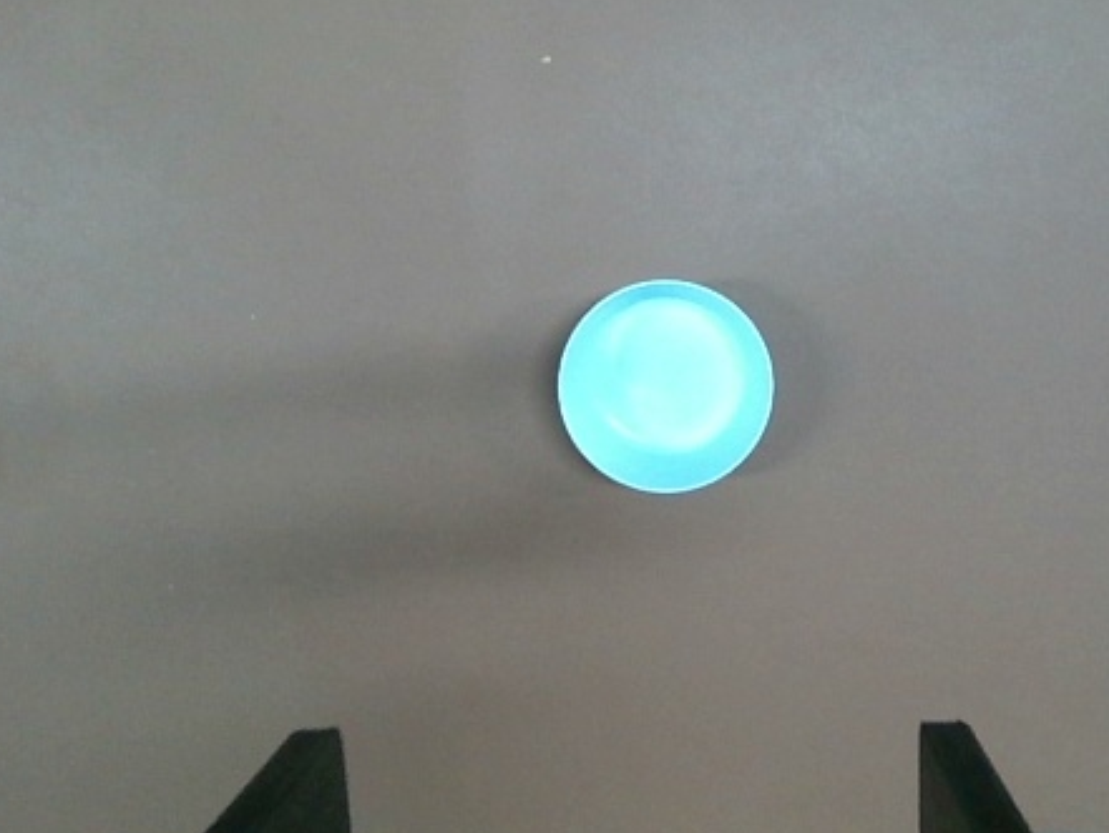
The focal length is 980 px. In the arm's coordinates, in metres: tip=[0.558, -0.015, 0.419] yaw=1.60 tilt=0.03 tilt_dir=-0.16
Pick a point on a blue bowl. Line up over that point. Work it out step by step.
Blue bowl: at (667, 376)
Going straight down, the gripper lands at: (677, 379)
Error right in the picture ≈ -0.006 m
Error up in the picture ≈ 0.002 m
Picture right, in the arm's axes = (cos(yaw), sin(yaw)) = (cos(1.60), sin(1.60)) = (-0.029, 1.000)
Picture up, in the arm's axes = (-sin(yaw), cos(yaw)) = (-1.000, -0.029)
Move = error right × picture right + error up × picture up = -0.006 × (-0.029, 1.000) + 0.002 × (-1.000, -0.029) = (-0.002, -0.006) m
Goal = tip + move = (0.558, -0.015) + (-0.002, -0.006) = (0.556, -0.021) m
Distance to move = √((-0.002)² + (-0.006)²) = 0.006 m
Already lined up (within 0.02 m)? 0.006 < 0.02, so yes
